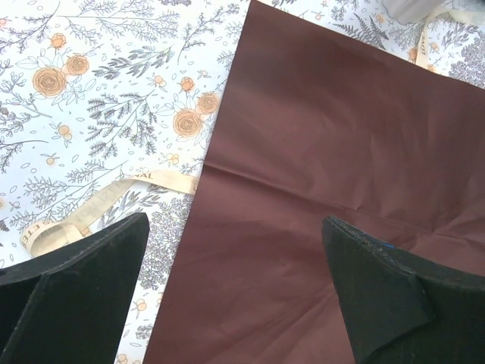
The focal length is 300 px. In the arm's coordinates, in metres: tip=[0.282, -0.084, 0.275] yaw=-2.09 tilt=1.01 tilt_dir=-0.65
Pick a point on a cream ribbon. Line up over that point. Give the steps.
Cream ribbon: at (44, 236)
Going straight down, the gripper lands at: (197, 219)
Error right in the picture ≈ -0.185 m
Error up in the picture ≈ -0.023 m
Picture right, in the arm's axes = (cos(yaw), sin(yaw)) = (cos(-2.09), sin(-2.09)) = (-0.496, -0.868)
Picture up, in the arm's axes = (-sin(yaw), cos(yaw)) = (0.868, -0.496)
Move = error right * picture right + error up * picture up = -0.185 * (-0.496, -0.868) + (-0.023) * (0.868, -0.496) = (0.072, 0.172) m
Target = tip + move = (0.282, -0.084) + (0.072, 0.172) = (0.354, 0.088) m
Distance to move = sqrt(0.072^2 + 0.172^2) = 0.186 m
Lined up already (within 0.02 m)? 0.186 >= 0.02, so no
